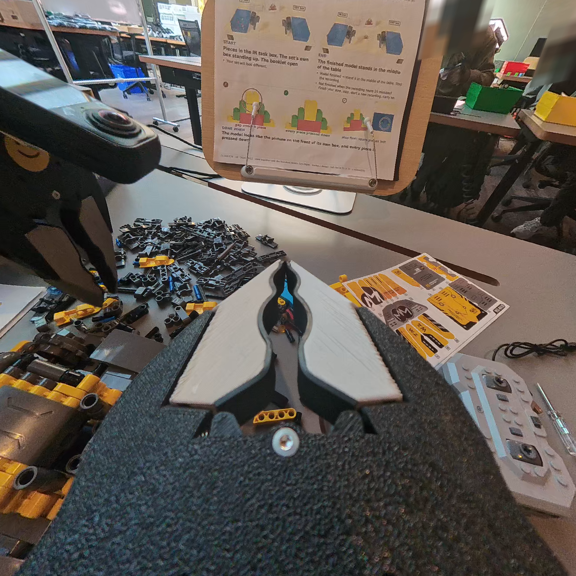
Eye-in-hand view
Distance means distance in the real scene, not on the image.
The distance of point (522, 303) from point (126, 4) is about 381 cm.
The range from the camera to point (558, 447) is 20 cm.
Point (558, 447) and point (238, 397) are 29 cm apart.
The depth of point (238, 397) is 6 cm.
